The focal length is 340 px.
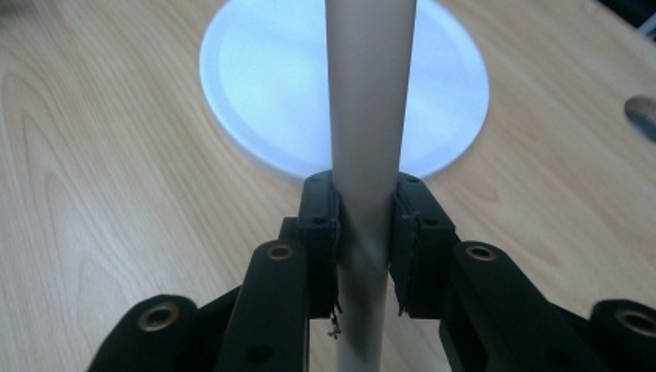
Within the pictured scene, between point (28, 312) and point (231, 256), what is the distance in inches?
3.88

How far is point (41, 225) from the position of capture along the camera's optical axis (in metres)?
0.182

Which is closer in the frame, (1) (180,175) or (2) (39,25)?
(1) (180,175)

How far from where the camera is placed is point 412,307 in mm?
80

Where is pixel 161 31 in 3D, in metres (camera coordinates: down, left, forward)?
(-0.117, 0.126, 0.254)

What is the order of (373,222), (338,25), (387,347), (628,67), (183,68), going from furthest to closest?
(628,67) > (183,68) > (387,347) > (373,222) > (338,25)

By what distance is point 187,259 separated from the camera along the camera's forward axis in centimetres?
18.3

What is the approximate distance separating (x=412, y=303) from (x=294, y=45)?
0.221 metres

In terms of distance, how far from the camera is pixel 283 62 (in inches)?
9.54

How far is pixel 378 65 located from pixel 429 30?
23.5cm

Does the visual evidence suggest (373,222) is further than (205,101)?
No

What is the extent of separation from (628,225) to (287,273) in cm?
25.7

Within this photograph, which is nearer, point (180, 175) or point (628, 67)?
point (180, 175)

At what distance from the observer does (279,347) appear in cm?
4.9

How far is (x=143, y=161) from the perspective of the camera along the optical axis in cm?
20.5

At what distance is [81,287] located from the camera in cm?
17.1

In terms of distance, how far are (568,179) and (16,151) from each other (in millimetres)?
354

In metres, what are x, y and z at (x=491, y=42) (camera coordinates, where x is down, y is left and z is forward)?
(-0.122, -0.139, 0.284)

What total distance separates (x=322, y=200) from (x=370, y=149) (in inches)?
0.72

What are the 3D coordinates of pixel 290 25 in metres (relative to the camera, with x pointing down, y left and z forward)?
(-0.124, 0.029, 0.260)

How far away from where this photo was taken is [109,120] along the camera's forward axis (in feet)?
0.706

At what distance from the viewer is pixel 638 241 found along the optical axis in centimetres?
21.5

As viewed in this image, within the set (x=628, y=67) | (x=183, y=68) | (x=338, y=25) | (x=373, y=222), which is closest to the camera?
(x=338, y=25)
